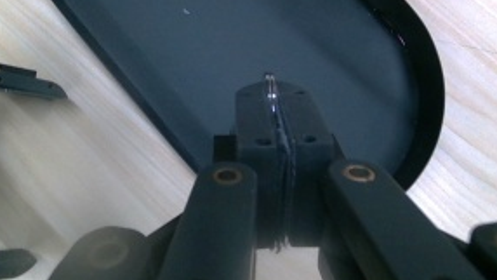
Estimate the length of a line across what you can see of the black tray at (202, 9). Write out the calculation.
Physical span ≈ 22.6 cm
Edges: (63, 11), (431, 42)
Span in pixels = √((431 - 63)² + (42 - 11)²) = 369 px
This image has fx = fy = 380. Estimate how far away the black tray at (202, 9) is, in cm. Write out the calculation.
Depth = focal length × physical span / span in pixels = 380 × 22.6 / 369 = 23.3 cm
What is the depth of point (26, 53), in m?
0.246
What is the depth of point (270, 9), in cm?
24.7
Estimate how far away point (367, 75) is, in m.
0.239
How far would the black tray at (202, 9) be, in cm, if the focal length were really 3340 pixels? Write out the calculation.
Depth = focal length × physical span / span in pixels = 3340 × 22.6 / 369 = 204.6 cm
